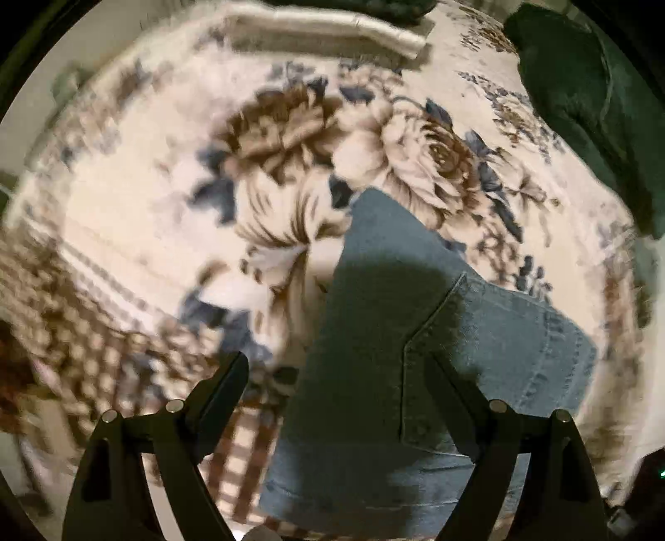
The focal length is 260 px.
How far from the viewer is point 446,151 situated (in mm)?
252

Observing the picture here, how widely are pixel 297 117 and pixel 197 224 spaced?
0.16 meters

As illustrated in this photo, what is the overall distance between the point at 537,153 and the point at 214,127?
1.515 feet

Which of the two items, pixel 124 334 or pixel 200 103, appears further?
pixel 200 103

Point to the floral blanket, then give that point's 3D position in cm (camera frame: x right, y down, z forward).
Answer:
(145, 217), at (-19.1, -6.6, 20.5)

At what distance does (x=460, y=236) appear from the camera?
22.5cm

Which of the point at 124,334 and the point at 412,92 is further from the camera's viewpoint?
the point at 412,92

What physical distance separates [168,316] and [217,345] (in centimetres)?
5.3

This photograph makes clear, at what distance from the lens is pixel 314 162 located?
0.757 feet

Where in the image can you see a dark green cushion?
(589,104)

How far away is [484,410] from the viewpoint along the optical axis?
0.07 meters

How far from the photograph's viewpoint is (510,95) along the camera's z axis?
1.011 ft

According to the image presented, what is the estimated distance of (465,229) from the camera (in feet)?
0.75

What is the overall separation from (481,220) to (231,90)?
0.35 meters

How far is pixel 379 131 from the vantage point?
0.813ft

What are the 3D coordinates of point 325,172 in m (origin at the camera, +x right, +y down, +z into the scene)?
(-0.008, -0.104, 0.229)

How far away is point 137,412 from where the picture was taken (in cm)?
15.9

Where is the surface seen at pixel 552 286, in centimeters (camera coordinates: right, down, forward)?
(25.7, 0.5, 22.2)
